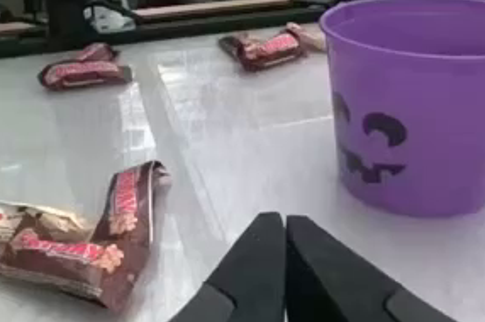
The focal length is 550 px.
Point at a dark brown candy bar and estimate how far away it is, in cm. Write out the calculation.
Position in the image: (65, 77)
Endpoints: (39, 79), (129, 70)
Size in the image = sqrt((129 - 39)^2 + (79 - 70)^2) = 90 px
Real size ≈ 9.3 cm
Depth = focal length * real size / size in the image = 550 * 9.3 / 90 = 56.8 cm
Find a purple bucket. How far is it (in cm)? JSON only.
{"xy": [441, 60], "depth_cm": 29.5}
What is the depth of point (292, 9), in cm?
79.6
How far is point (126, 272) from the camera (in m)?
0.302
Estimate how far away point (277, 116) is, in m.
0.509
